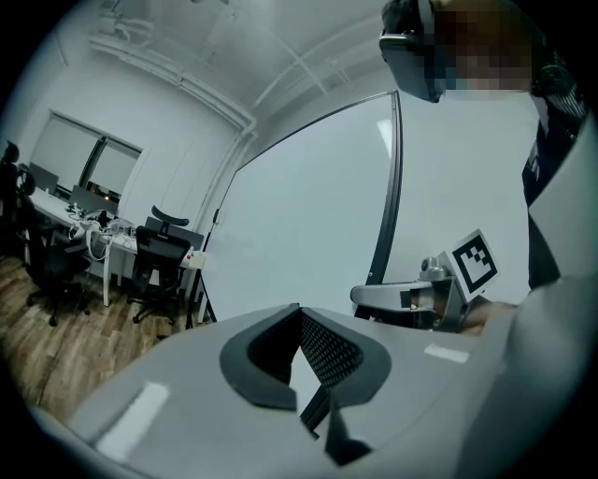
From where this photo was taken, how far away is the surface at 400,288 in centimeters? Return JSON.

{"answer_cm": 13.2}

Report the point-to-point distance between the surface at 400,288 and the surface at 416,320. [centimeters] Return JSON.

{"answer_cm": 8.0}

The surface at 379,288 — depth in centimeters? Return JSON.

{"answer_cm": 15.1}

